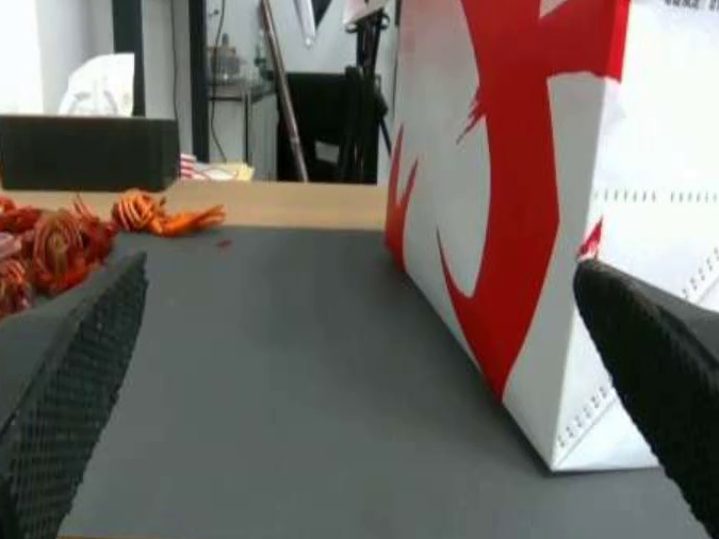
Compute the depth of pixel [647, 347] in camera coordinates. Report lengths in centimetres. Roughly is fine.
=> Close to 10 centimetres.
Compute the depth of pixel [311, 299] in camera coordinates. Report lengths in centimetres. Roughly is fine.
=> Close to 40 centimetres.
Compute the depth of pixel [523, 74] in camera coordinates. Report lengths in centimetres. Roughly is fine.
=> Close to 25 centimetres.
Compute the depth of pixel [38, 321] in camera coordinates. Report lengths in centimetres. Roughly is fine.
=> Close to 9 centimetres.
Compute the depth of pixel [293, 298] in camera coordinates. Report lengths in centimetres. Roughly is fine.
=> Close to 40 centimetres.
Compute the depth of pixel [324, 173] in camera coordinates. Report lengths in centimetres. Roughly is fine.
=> Close to 279 centimetres.
